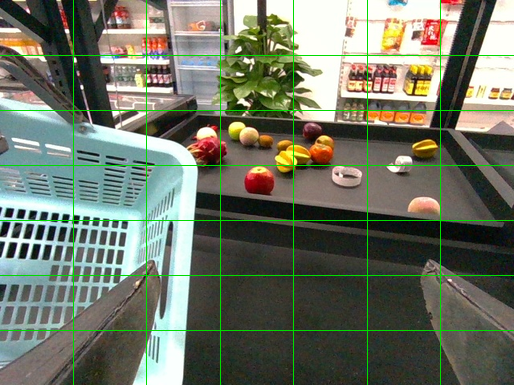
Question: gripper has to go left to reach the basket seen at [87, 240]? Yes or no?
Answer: Yes.

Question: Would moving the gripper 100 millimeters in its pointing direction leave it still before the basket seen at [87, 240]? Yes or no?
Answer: Yes.

